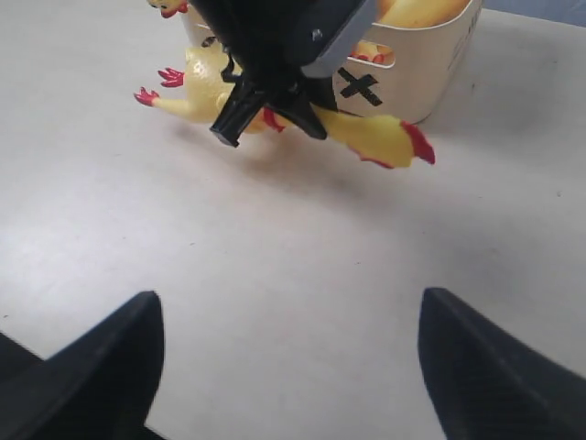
The bench at pixel <276, 266> — depth? No need to be exact.
Answer: 459 millimeters.
Find the depth of the spot at <474, 60>. No need to be exact.
Answer: 616 millimeters.
is the spot at <262, 215> closer than 1200 millimeters to the camera
Answer: Yes.
Which is at a greater distance from the camera, the spot at <81, 209> or the spot at <480, 405>?
Answer: The spot at <81, 209>.
How far do you reckon the bench at pixel <276, 266> is from the spot at <114, 93>? No need to be exact.
Answer: 363 millimeters.
between the spot at <114, 93> and the spot at <409, 57> which is further from camera
Answer: The spot at <114, 93>.
What's the distance to the spot at <568, 226> from the camera position? No need to be exact.
Answer: 458 millimeters.
Between the spot at <81, 209> and the spot at <480, 405>, how far is it? No need to be exact.
Answer: 516 millimeters.
